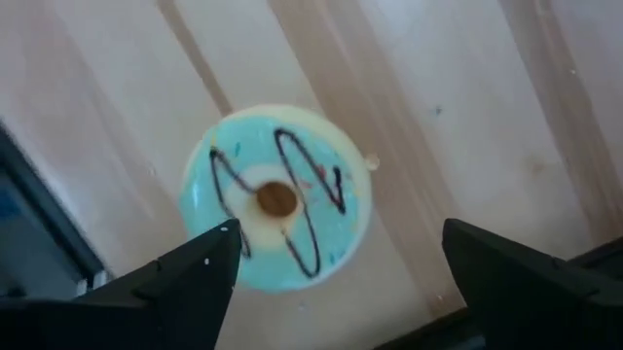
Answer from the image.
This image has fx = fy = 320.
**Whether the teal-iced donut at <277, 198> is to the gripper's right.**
no

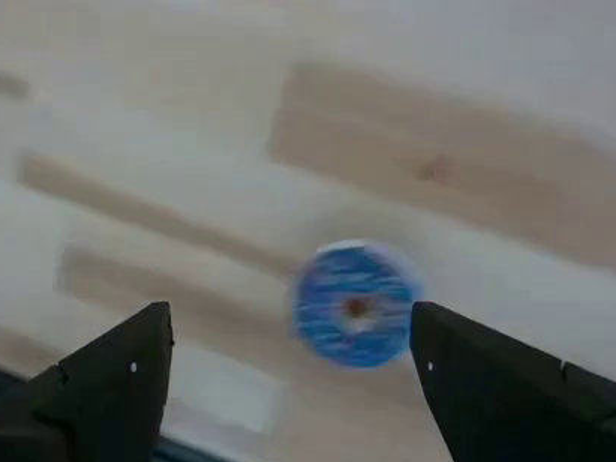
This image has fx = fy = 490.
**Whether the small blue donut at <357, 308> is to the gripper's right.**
yes

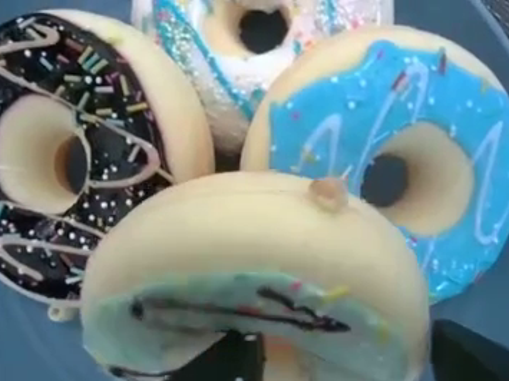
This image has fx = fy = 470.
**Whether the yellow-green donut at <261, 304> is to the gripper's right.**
no

